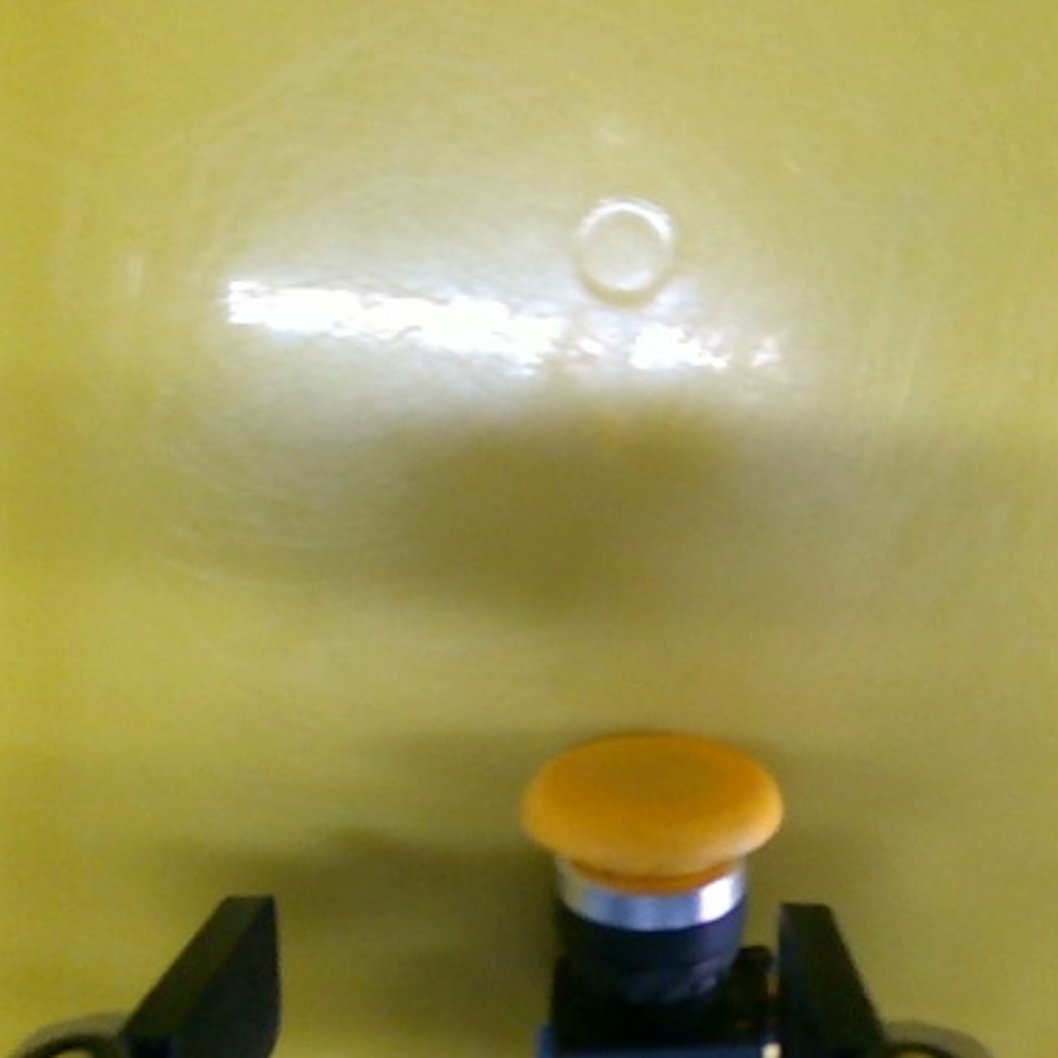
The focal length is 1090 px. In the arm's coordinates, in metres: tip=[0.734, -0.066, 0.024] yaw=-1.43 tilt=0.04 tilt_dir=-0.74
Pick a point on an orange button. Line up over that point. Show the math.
Orange button: pixel (654, 814)
Where the gripper would land: (537, 895)
Gap right in the picture ≈ 0.018 m
Gap up in the picture ≈ 0.022 m
Picture right, in the arm's axes = (cos(yaw), sin(yaw)) = (cos(-1.43), sin(-1.43)) = (0.140, -0.990)
Picture up, in the arm's axes = (-sin(yaw), cos(yaw)) = (0.990, 0.140)
Move = gap right * picture right + gap up * picture up = 0.018 * (0.140, -0.990) + 0.022 * (0.990, 0.140) = (0.024, -0.015) m
New position = tip + move = (0.734, -0.066) + (0.024, -0.015) = (0.758, -0.081) m
Length of the move = sqrt(0.024^2 + (-0.015)^2) = 0.028 m
Lined up already (within 0.02 m)? 0.028 >= 0.02, so no
